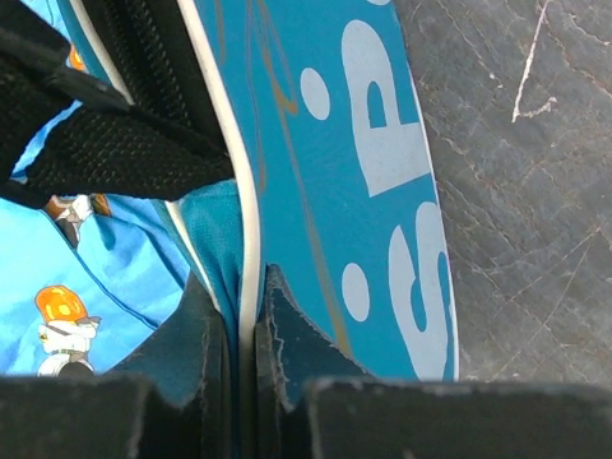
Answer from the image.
Input: I'd like the distance from the camera to pixel (x=139, y=153). I need it in centimetres. Answer in a sentence.
Output: Its depth is about 10.0 centimeters.
Input: For this image, determine the depth of pixel (x=262, y=269). I need it in centimetres. Answer in a sentence.
Output: I'd say 10.5 centimeters.
Input: Can you see whether pixel (x=446, y=305) or pixel (x=318, y=300) is farther from the camera? Answer in a sentence.
Output: Pixel (x=446, y=305) lies farther out.
Input: How much distance lies between pixel (x=262, y=269) and pixel (x=139, y=153), point to point in centimetres? Tell me briefly.
Output: Roughly 3.2 centimeters.
Input: Answer this for the image: pixel (x=193, y=110) closer to the camera than pixel (x=497, y=327)?
Output: yes
Input: How far is pixel (x=278, y=8) from where the picture was taken in centimetres? Tell me briefly.
Output: 16.2 centimeters, roughly.
